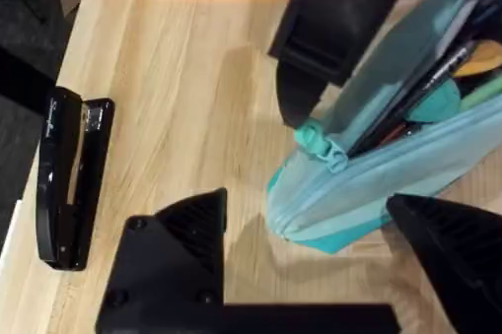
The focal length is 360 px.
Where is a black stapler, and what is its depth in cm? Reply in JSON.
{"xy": [70, 176], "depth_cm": 35.3}
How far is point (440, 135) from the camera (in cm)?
18.7
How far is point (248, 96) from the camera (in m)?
0.34
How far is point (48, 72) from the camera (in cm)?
182.2
